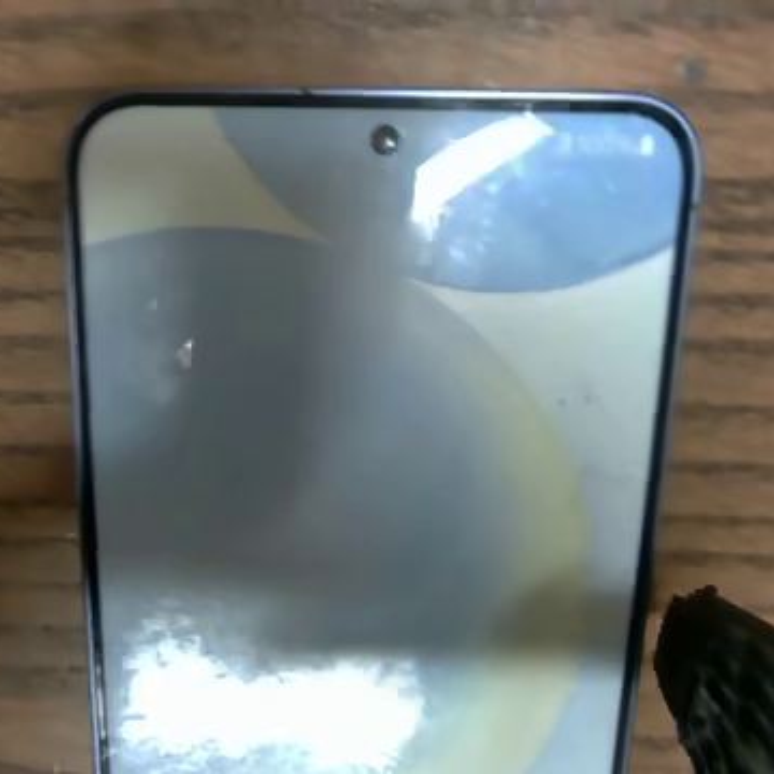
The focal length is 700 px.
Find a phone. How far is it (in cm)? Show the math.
Position in the image: (383, 431)
Edge pixels: (76, 431), (665, 431)
Apparent size = 665 − 76 = 589 px
Actual size ≈ 7.5 cm
Depth = focal length × actual size / apparent size = 700 × 7.5 / 589 = 8.9 cm
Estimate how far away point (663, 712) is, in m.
0.11
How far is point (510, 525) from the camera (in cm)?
9.1
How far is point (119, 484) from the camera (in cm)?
9.0
